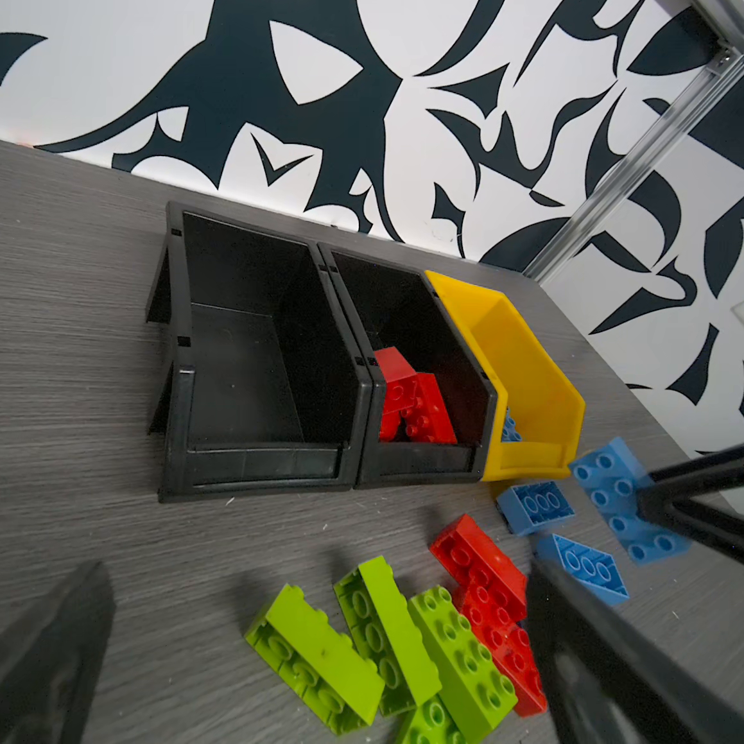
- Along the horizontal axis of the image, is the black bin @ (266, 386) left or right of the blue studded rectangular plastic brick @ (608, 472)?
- Left
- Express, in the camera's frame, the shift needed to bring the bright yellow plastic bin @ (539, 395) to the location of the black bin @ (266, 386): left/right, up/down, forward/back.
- Left: 25.7 cm; up: 1.5 cm; back: 7.4 cm
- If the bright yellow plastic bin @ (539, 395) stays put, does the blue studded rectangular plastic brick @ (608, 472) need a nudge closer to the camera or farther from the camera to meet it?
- Farther
